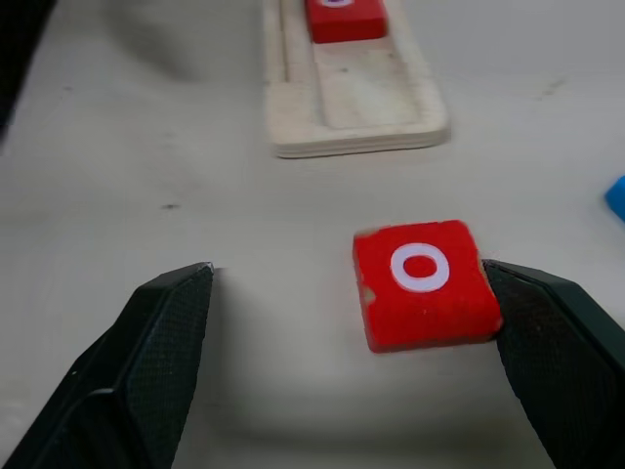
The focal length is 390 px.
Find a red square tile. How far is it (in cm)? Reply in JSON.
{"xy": [426, 293], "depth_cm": 8.9}
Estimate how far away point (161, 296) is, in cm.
7.3
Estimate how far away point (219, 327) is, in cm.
9.8
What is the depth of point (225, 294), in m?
0.103
